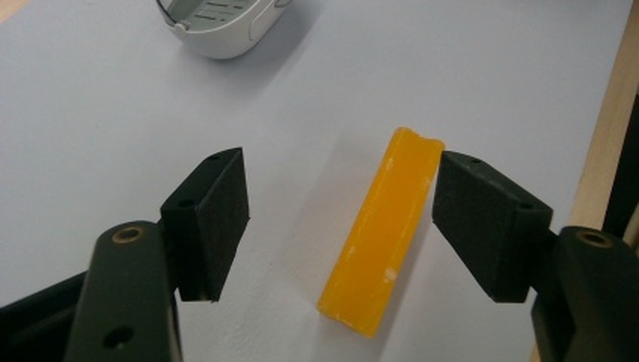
Give me the longest visible dimension of the orange soap bar at 356,296. In m, please. -> Around 0.103m.
Teleop here, how wide is the orange soap bar at 356,296 so I can set the jaws (m)? -> Around 0.027m.
